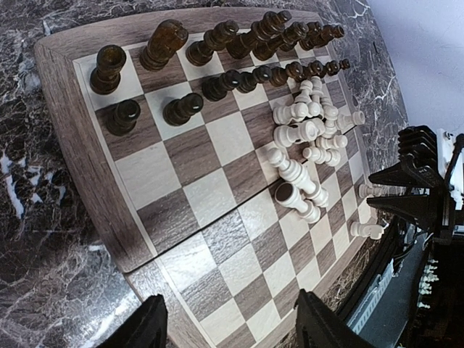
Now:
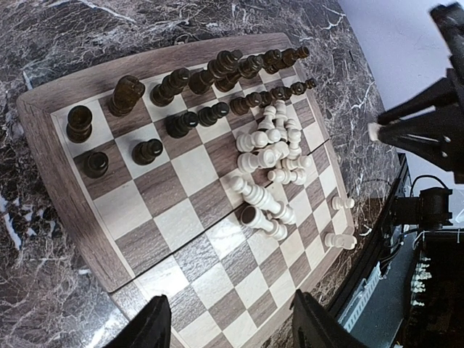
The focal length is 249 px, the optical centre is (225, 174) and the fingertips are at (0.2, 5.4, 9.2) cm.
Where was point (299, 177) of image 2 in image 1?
[333, 157]
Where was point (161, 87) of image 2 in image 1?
[201, 42]
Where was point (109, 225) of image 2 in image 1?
[131, 191]
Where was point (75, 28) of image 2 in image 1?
out of view
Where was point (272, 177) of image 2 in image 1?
[308, 154]
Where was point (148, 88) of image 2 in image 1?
[185, 45]
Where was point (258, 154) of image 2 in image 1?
[298, 126]
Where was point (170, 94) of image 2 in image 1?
[212, 50]
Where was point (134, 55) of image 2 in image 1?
[170, 10]
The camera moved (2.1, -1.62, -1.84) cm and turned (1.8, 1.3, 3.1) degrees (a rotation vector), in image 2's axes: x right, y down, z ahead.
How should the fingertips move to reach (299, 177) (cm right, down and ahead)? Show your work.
Match in image 1: (333, 157)
Lens distortion: too large to triangulate
Estimated depth ≈ 23.0 cm
Right of the camera ≈ 7.0 cm
Down from the camera ≈ 0.2 cm
From the fingertips = (right, down, depth) - fingertips = (7.0, 0.2, 23.0) - (0.2, 5.4, 9.2) = (6.8, -5.2, 13.8) cm
Would the fingertips close on that exact spot? no
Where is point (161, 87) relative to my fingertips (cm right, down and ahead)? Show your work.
Match in image 1: (201, 42)
Lens distortion: too large to triangulate
Estimated depth ≈ 15.1 cm
Right of the camera ≈ -4.2 cm
Down from the camera ≈ -5.7 cm
From the fingertips = (right, down, depth) - fingertips = (-4.2, -5.7, 15.1) - (0.2, 5.4, 9.2) = (-4.4, -11.1, 5.9) cm
Would the fingertips close on that exact spot? no
